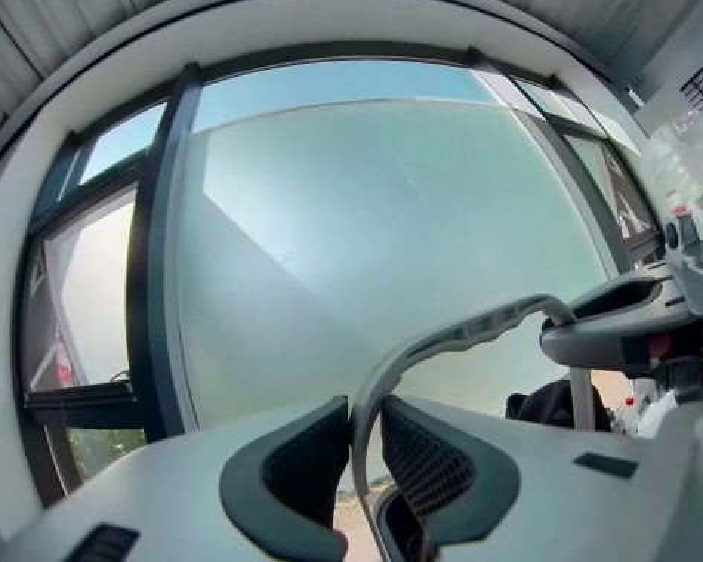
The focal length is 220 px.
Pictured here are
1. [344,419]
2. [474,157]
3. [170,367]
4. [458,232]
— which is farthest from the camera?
[474,157]

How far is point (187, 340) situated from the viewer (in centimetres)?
51.2

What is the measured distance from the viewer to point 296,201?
637mm

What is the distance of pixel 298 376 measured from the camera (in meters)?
0.506

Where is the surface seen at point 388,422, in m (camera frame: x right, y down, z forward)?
(0.016, 0.064, 0.090)

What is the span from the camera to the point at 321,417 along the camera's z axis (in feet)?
0.255

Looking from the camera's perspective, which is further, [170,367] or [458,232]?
[458,232]

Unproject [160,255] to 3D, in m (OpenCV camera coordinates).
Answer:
(-0.517, -0.073, 0.503)

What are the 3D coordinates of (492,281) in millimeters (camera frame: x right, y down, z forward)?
(422, 0, 603)

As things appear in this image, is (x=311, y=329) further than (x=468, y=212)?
No

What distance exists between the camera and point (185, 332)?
0.517 m

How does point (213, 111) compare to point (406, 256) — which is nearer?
point (406, 256)

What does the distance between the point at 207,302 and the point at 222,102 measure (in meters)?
0.919

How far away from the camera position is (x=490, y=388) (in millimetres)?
510

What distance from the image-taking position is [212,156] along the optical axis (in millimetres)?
678

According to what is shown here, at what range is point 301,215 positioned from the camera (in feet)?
2.050

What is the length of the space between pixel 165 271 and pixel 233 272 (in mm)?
195

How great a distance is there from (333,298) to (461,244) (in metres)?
0.411

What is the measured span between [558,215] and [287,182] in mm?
1061

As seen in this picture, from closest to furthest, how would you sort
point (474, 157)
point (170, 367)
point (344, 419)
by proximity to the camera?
point (344, 419) → point (170, 367) → point (474, 157)

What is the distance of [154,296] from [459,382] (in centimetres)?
80.3

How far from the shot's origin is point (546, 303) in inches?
4.61

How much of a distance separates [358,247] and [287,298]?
232 mm
